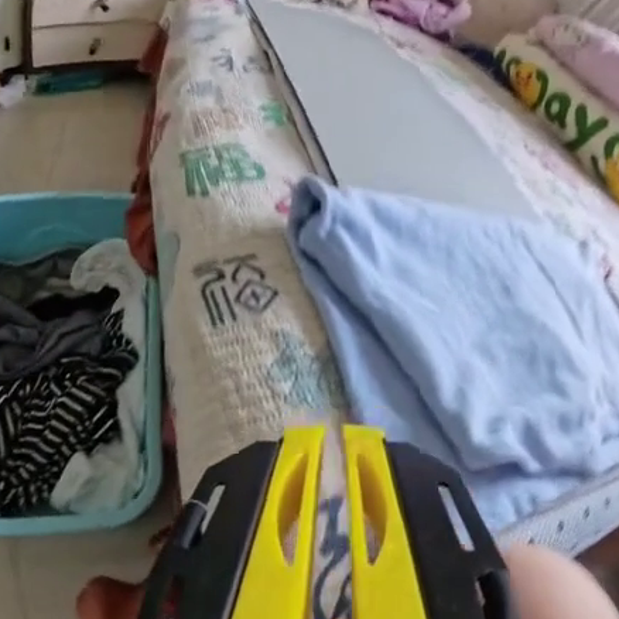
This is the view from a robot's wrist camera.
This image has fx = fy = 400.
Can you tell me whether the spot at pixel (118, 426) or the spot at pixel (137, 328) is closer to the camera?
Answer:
spot at pixel (118, 426)
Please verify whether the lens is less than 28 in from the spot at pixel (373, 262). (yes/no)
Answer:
yes
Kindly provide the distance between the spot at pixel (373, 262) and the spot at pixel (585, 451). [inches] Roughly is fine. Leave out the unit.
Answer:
12
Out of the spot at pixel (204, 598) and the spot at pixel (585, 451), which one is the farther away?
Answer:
spot at pixel (585, 451)
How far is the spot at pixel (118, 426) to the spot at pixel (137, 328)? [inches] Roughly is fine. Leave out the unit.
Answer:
6
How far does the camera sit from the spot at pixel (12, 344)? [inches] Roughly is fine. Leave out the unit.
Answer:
20
